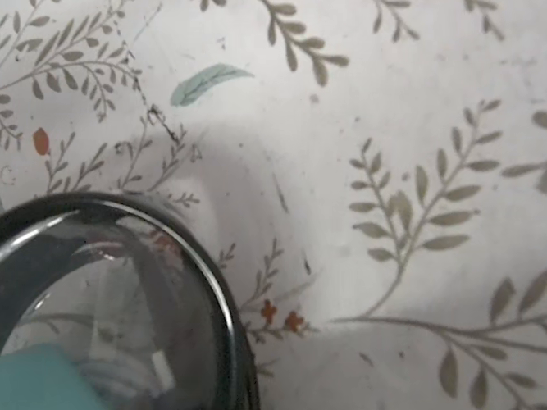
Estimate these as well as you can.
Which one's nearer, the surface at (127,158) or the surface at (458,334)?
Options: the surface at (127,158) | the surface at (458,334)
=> the surface at (458,334)
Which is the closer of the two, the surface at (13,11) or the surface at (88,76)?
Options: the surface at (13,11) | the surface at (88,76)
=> the surface at (88,76)
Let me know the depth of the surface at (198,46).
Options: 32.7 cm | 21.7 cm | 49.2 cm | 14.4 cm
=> 14.4 cm
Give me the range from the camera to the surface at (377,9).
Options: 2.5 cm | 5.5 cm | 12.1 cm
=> 12.1 cm
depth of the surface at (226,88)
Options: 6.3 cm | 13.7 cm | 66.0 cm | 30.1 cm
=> 13.7 cm
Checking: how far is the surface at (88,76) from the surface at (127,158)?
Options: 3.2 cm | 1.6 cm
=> 3.2 cm
